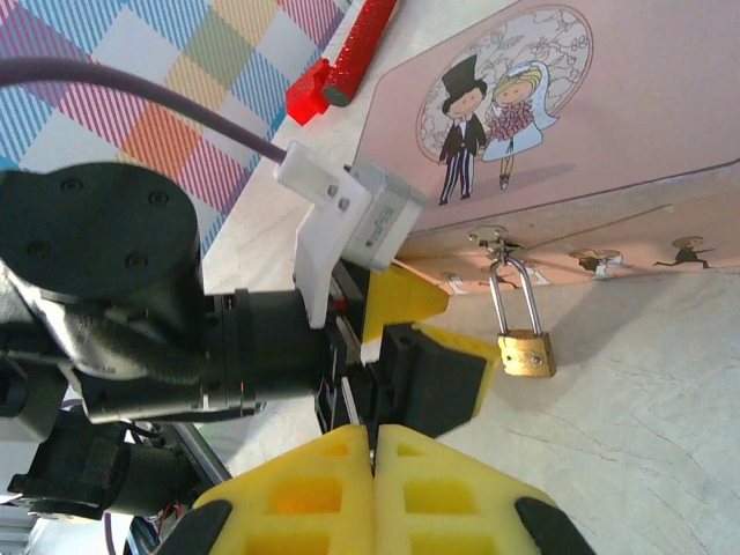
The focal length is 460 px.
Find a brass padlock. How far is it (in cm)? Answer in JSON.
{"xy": [525, 347], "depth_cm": 25.9}
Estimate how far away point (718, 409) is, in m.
0.209
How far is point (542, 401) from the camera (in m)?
0.263
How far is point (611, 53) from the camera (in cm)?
23.3
